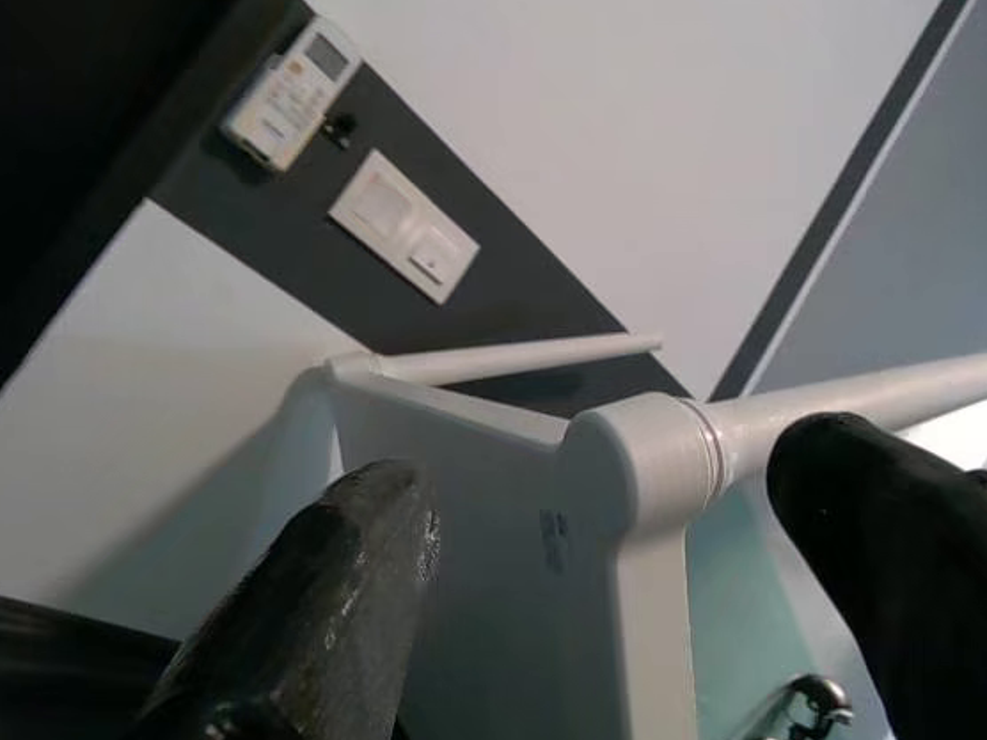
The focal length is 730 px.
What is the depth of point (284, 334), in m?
0.650
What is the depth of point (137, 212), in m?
0.560
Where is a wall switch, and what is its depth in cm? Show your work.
Position in the image: (403, 224)
Edge pixels: (382, 258), (429, 200)
Span in the image = sqrt((429 - 382)^2 + (258 - 200)^2) = 75 px
Real span: about 7.3 cm
Depth = focal length * real span / span in the image = 730 * 7.3 / 75 = 71.1 cm
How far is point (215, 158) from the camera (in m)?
0.577
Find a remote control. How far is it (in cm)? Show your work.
Position in the image: (290, 89)
Edge pixels: (248, 151), (341, 34)
Span in the image = sqrt((341 - 248)^2 + (151 - 34)^2) = 149 px
Real span: about 12.4 cm
Depth = focal length * real span / span in the image = 730 * 12.4 / 149 = 60.8 cm
